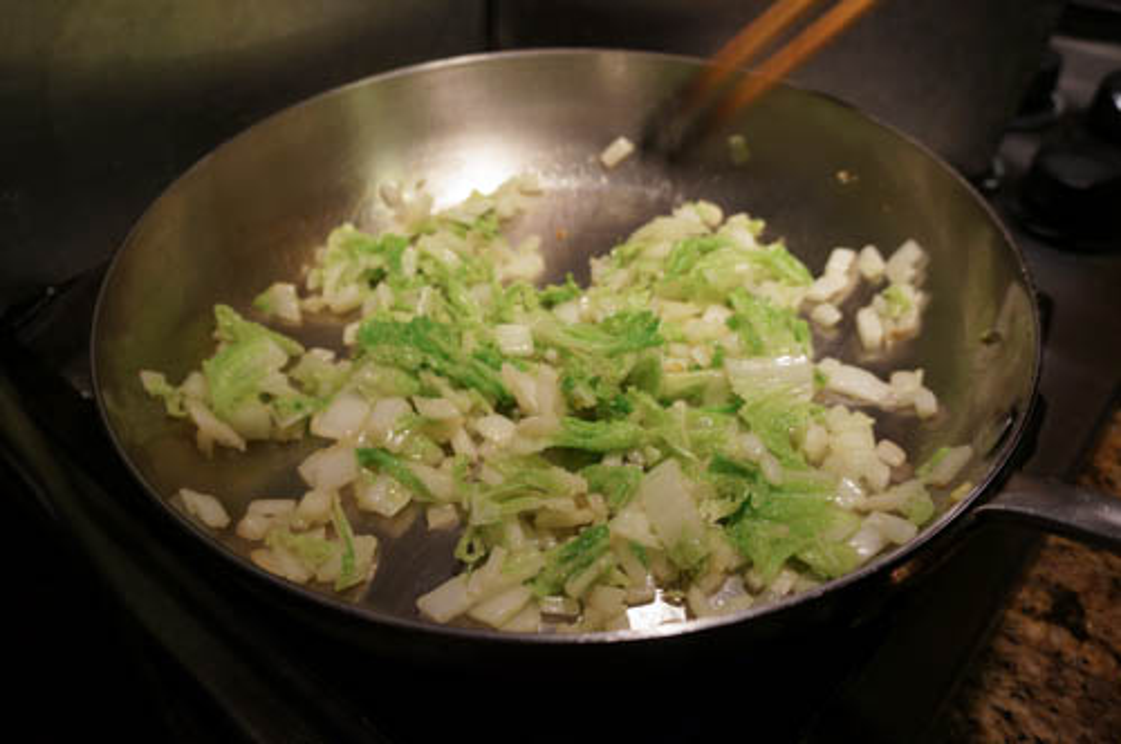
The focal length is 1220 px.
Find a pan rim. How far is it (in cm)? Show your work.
Position in the image: (581, 639)
Edge pixels: (90, 357), (1032, 404)
Span in pixels = sqrt((1032 - 90)**2 + (404 - 357)**2) = 943 px
Actual span ~ 29.5 cm
Depth = focal length * actual span / span in pixels = 1220 * 29.5 / 943 = 38.2 cm
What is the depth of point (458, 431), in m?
0.476
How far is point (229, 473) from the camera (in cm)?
46.7
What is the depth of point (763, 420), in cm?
46.6
